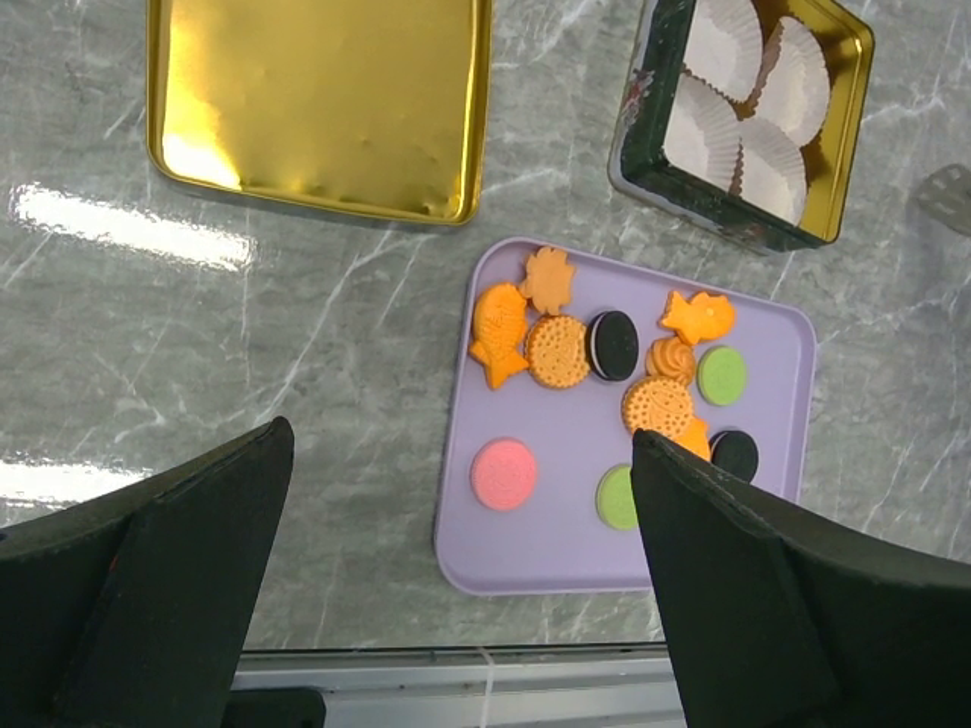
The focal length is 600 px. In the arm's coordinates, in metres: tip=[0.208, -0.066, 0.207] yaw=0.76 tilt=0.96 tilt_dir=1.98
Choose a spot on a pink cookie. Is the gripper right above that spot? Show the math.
Pink cookie: at (504, 466)
Going straight down, the gripper lands at: (318, 396)
Offset right in the image ≈ 0.111 m
Offset up in the image ≈ -0.044 m
Image right, in the arm's axes = (cos(yaw), sin(yaw)) = (cos(0.76), sin(0.76)) = (0.725, 0.689)
Image up, in the arm's axes = (-sin(yaw), cos(yaw)) = (-0.689, 0.725)
Move = offset right × image right + offset up × image up = 0.111 × (0.725, 0.689) + (-0.044) × (-0.689, 0.725) = (0.111, 0.045) m
New position = tip + move = (0.208, -0.066) + (0.111, 0.045) = (0.319, -0.021) m
Length of the move = √(0.111² + 0.045²) = 0.120 m
Lined up (within 0.02 m)? 0.120 ≥ 0.02, so no
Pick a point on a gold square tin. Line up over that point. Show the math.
Gold square tin: at (331, 105)
Going straight down, the gripper lands at: (318, 396)
Offset right in the image ≈ 0.003 m
Offset up in the image ≈ 0.160 m
Image right, in the arm's axes = (cos(yaw), sin(yaw)) = (cos(0.76), sin(0.76)) = (0.725, 0.689)
Image up, in the arm's axes = (-sin(yaw), cos(yaw)) = (-0.689, 0.725)
Move = offset right × image right + offset up × image up = 0.003 × (0.725, 0.689) + 0.160 × (-0.689, 0.725) = (-0.108, 0.118) m
New position = tip + move = (0.208, -0.066) + (-0.108, 0.118) = (0.100, 0.052) m
Length of the move = √((-0.108)² + 0.118²) = 0.160 m
Lined up already (within 0.02 m)? 0.160 ≥ 0.02, so no
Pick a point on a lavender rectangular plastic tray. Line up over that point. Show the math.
Lavender rectangular plastic tray: at (548, 546)
Going straight down, the gripper lands at: (318, 396)
Offset right in the image ≈ 0.148 m
Offset up in the image ≈ -0.101 m
Image right, in the arm's axes = (cos(yaw), sin(yaw)) = (cos(0.76), sin(0.76)) = (0.725, 0.689)
Image up, in the arm's axes = (-sin(yaw), cos(yaw)) = (-0.689, 0.725)
Move = offset right × image right + offset up × image up = 0.148 × (0.725, 0.689) + (-0.101) × (-0.689, 0.725) = (0.177, 0.029) m
New position = tip + move = (0.208, -0.066) + (0.177, 0.029) = (0.385, -0.037) m
Length of the move = √(0.177² + 0.029²) = 0.179 m
Lined up already (within 0.02 m)? 0.179 ≥ 0.02, so no
